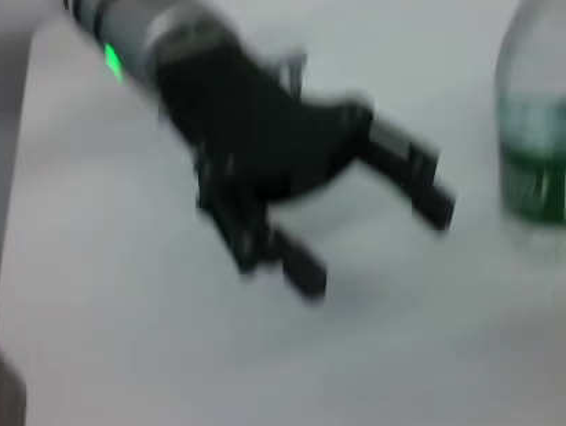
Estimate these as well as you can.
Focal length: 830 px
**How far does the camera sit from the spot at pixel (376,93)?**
The depth is 59.5 centimetres.

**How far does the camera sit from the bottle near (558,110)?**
The depth is 37.3 centimetres.

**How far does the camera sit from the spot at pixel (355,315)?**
The depth is 44.3 centimetres.

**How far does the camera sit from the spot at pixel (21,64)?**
The depth is 83.9 centimetres.

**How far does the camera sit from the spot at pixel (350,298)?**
The depth is 45.3 centimetres.

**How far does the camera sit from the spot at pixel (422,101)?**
The depth is 57.6 centimetres.

